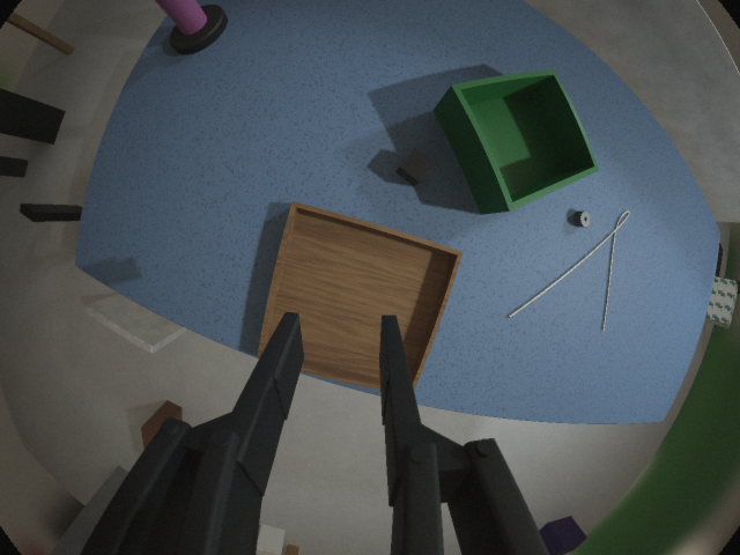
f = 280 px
<question>Distance of the bin at (517, 138) from the gripper fingertips in millimeters? A rough figure will do. Write numbers in words.</question>
<answer>Three hundred forty millimetres.</answer>
<question>I need to know whether the gear at (582, 219) is less than 210 millimetres from the hand's fingertips. True or false?</question>
<answer>False.</answer>
<question>In the picture from the camera on the wrist, what's the up/down difference between the surface at (468, 158) and the gripper's direction line in millimeters? A rough figure will do. Write numbers in words.</question>
<answer>Seventy-seven millimetres up.</answer>
<question>Exercise: find the lateral displacement from the fingertips to the surface at (488, 187). (in millimeters) A rough figure will do. Write numbers in words.</question>
<answer>One hundred thirty-seven millimetres right.</answer>
<question>Find: distance between gripper tips and the tray at (356, 293). (in millimeters) A rough figure will do. Write numbers in words.</question>
<answer>One hundred ninety-five millimetres.</answer>
